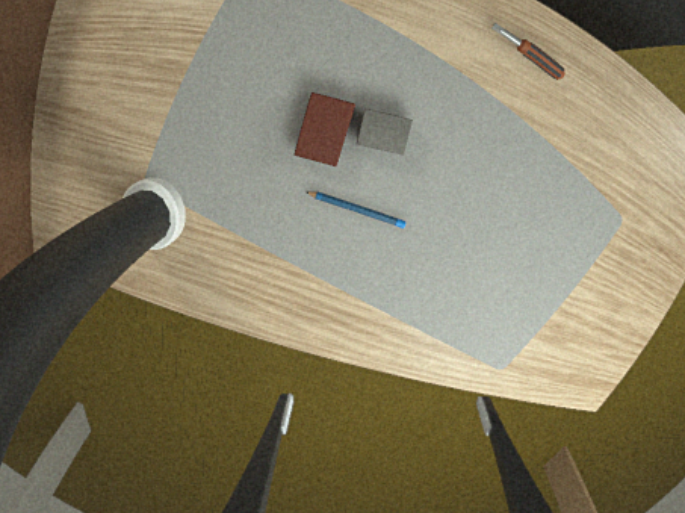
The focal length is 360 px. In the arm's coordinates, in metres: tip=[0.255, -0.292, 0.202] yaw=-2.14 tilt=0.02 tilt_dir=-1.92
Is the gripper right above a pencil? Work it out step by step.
Pencil: at (359, 209)
Spot straight below the gripper: (370, 212)
Gap right in the picture ≈ -0.013 m
Gap up in the picture ≈ 0.004 m
Picture right, in the arm's axes = (cos(yaw), sin(yaw)) = (cos(-2.14), sin(-2.14)) = (-0.539, -0.842)
Picture up, in the arm's axes = (-sin(yaw), cos(yaw)) = (0.842, -0.539)
Move = gap right * picture right + gap up * picture up = -0.013 * (-0.539, -0.842) + 0.004 * (0.842, -0.539) = (0.010, 0.009) m
Goal = tip + move = (0.255, -0.292) + (0.010, 0.009) = (0.265, -0.283) m
Length of the move = sqrt(0.010^2 + 0.009^2) = 0.013 m
Lined up (within 0.02 m)? 0.013 < 0.02, so yes
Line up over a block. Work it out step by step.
Block: at (384, 132)
Spot straight below the gripper: (370, 212)
Gap right in the picture ≈ 0.012 m
Gap up in the picture ≈ 0.091 m
Picture right, in the arm's axes = (cos(yaw), sin(yaw)) = (cos(-2.14), sin(-2.14)) = (-0.539, -0.842)
Picture up, in the arm's axes = (-sin(yaw), cos(yaw)) = (0.842, -0.539)
Move = gap right * picture right + gap up * picture up = 0.012 * (-0.539, -0.842) + 0.091 * (0.842, -0.539) = (0.070, -0.059) m
Goal = tip + move = (0.255, -0.292) + (0.070, -0.059) = (0.325, -0.351) m
Length of the move = sqrt(0.070^2 + (-0.059)^2) = 0.092 m
Already lined up (within 0.02 m)? 0.092 >= 0.02, so no
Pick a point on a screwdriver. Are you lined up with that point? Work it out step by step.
Screwdriver: at (533, 53)
Spot straight below the gripper: (370, 212)
Gap right in the picture ≈ 0.172 m
Gap up in the picture ≈ 0.195 m
Picture right, in the arm's axes = (cos(yaw), sin(yaw)) = (cos(-2.14), sin(-2.14)) = (-0.539, -0.842)
Picture up, in the arm's axes = (-sin(yaw), cos(yaw)) = (0.842, -0.539)
Move = gap right * picture right + gap up * picture up = 0.172 * (-0.539, -0.842) + 0.195 * (0.842, -0.539) = (0.071, -0.250) m
Goal = tip + move = (0.255, -0.292) + (0.071, -0.250) = (0.326, -0.542) m
Length of the move = sqrt(0.071^2 + (-0.250)^2) = 0.260 m
Lined up (within 0.02 m)? 0.260 >= 0.02, so no
